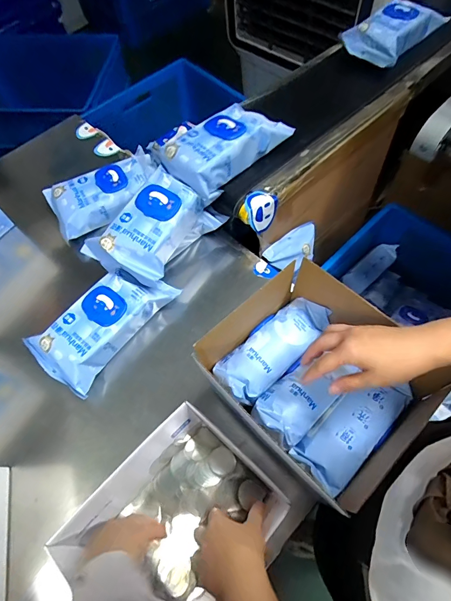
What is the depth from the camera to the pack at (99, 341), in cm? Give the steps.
Opposite edges: (161, 280), (66, 386)
True size across the line of sight ≈ 26.4 cm
Size in pixels = √((161 - 66)² + (386 - 280)²) = 142 px
Focal length ≈ 350 px
Distance = focal length × true size / size in pixels = 350 × 26.4 / 142 = 65.1 cm
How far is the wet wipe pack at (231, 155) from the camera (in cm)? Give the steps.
Opposite edges: (152, 152), (294, 128)
True size across the line of sight ≈ 28.3 cm
Size in pixels = √((294 - 152)² + (152 - 128)²) = 144 px
Distance = focal length × true size / size in pixels = 350 × 28.3 / 144 = 68.8 cm
